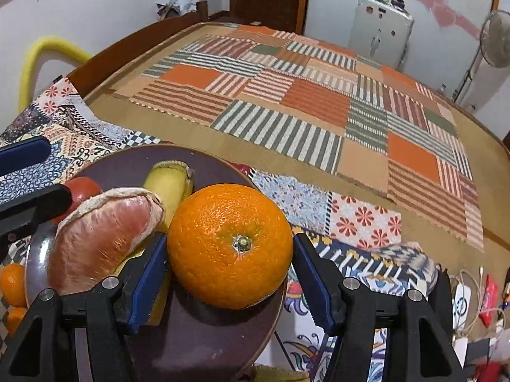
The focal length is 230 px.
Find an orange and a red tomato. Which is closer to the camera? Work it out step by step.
Orange: at (228, 237), depth ≈ 9.6 cm
Red tomato: at (84, 188), depth ≈ 13.2 cm
Compare the depths: 9.6 < 13.2
Answer: orange
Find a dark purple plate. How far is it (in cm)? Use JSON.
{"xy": [201, 346], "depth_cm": 10.9}
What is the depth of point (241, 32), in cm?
90.6
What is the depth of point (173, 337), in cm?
11.5
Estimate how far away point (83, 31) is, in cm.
94.1
